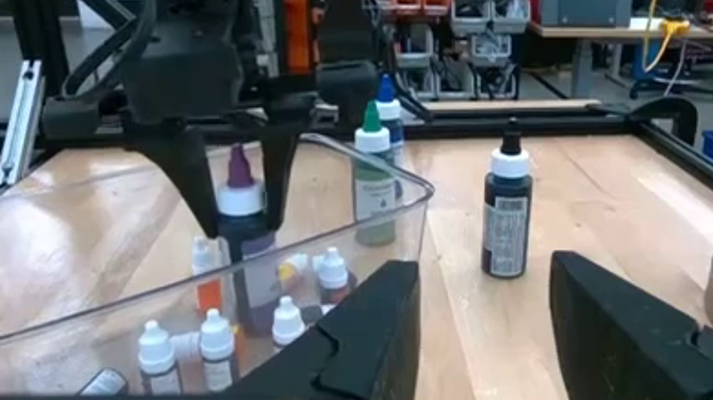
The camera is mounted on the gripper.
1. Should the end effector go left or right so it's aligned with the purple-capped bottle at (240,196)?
Left.
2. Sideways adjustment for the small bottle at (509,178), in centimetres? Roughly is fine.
Right by 5 centimetres.
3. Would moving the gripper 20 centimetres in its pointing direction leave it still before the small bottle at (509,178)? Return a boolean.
True
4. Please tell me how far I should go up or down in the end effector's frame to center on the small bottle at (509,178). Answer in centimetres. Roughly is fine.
Down by 9 centimetres.
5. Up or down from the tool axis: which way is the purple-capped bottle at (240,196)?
Down.
